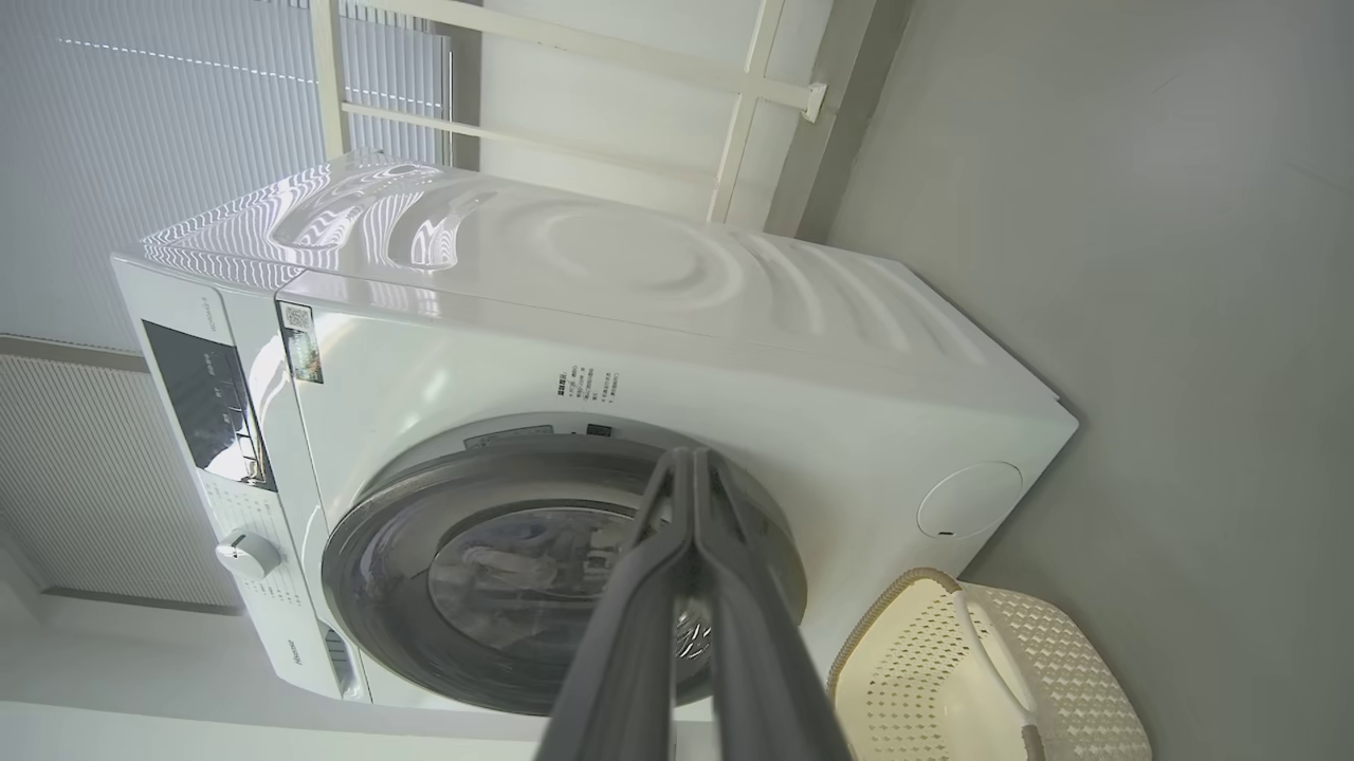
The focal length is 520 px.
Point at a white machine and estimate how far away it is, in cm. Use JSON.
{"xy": [444, 336], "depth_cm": 36.9}
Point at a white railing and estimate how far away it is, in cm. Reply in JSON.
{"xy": [745, 80], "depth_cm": 100.8}
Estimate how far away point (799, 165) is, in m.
1.07
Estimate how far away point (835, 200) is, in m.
1.03
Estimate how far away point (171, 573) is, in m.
1.51
